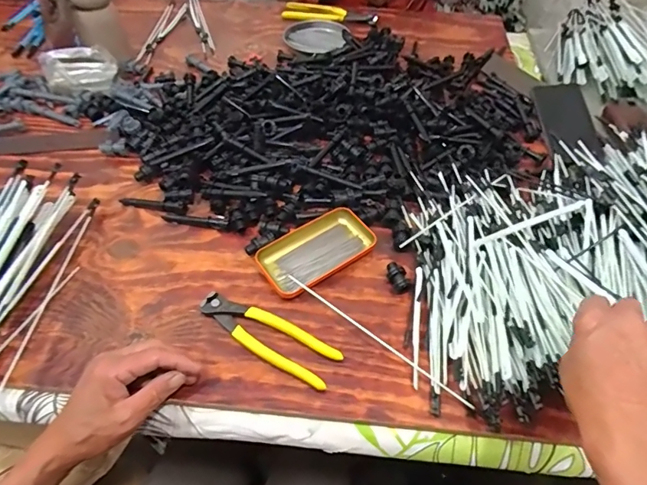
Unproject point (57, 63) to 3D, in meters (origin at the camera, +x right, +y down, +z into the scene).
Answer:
(-0.466, -0.313, 0.775)

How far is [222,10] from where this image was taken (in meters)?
1.071

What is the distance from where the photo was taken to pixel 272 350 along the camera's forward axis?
480 mm

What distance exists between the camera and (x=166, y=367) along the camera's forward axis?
431mm

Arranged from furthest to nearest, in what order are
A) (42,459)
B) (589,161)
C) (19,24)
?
(19,24) > (589,161) > (42,459)

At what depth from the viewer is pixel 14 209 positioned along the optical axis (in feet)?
1.770

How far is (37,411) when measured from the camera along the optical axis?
0.467 m

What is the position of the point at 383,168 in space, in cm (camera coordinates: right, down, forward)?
(8.7, -10.8, 64.5)

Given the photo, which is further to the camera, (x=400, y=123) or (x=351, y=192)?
(x=400, y=123)

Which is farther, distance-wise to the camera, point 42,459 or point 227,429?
point 227,429

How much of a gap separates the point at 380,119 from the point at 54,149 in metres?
0.524

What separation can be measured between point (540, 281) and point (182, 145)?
52.7 cm

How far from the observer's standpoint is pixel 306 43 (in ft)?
2.933

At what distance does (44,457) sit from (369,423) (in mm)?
293

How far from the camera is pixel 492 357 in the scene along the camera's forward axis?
1.432 feet

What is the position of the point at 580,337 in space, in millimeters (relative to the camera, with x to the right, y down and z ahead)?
(202, 75, 348)

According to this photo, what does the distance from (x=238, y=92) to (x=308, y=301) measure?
0.453 metres

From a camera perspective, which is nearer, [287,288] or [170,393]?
[170,393]

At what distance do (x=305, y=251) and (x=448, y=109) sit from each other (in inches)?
13.74

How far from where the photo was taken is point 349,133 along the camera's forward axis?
2.306 feet

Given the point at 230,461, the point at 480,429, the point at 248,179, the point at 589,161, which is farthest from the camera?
the point at 230,461

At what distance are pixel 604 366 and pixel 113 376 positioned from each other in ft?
1.325

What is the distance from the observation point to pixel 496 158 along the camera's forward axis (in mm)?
676
